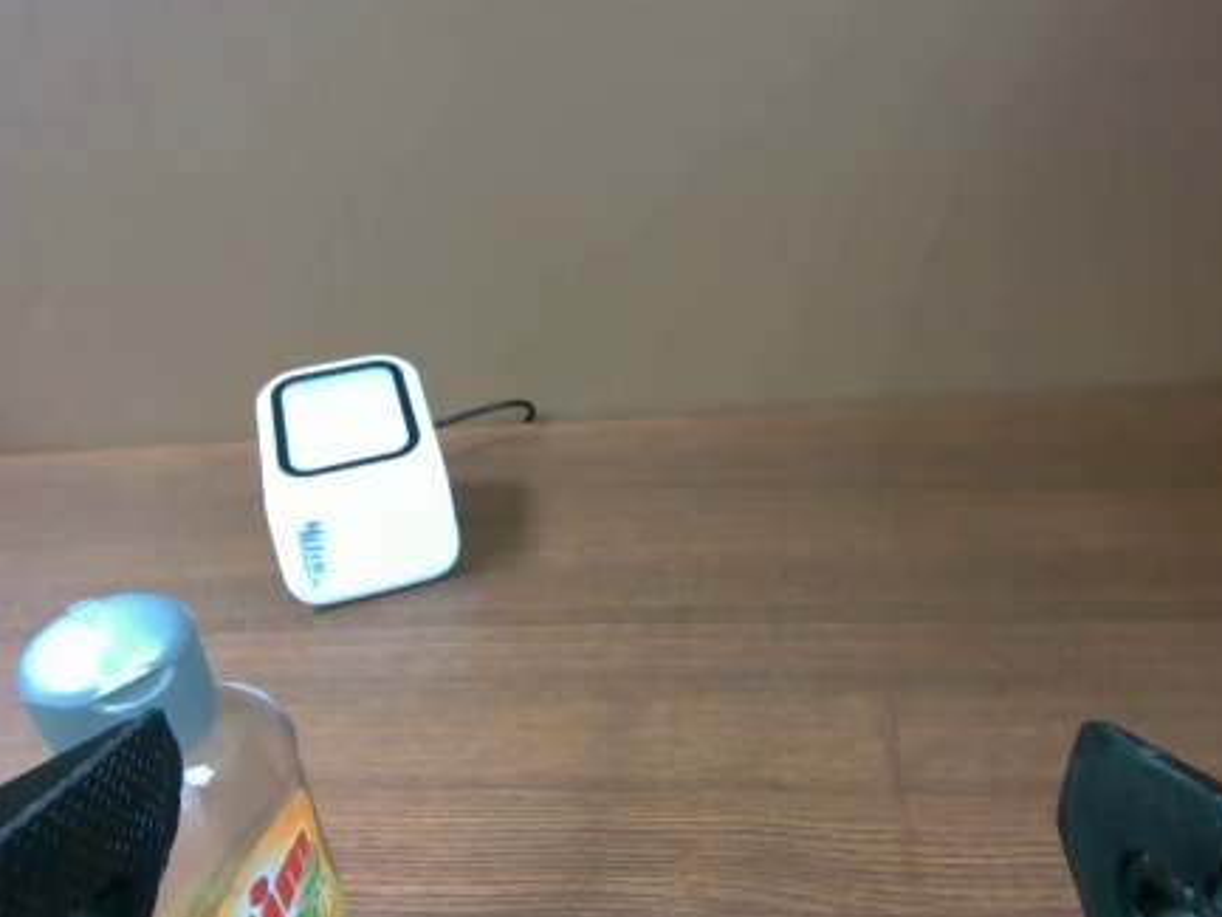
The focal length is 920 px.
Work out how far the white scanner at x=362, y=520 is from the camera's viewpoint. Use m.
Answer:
0.449 metres
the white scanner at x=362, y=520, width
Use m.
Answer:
0.086 metres
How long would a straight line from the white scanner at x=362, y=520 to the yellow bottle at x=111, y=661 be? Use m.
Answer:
0.284 metres
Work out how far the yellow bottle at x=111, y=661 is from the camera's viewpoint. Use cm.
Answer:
16.8 centimetres
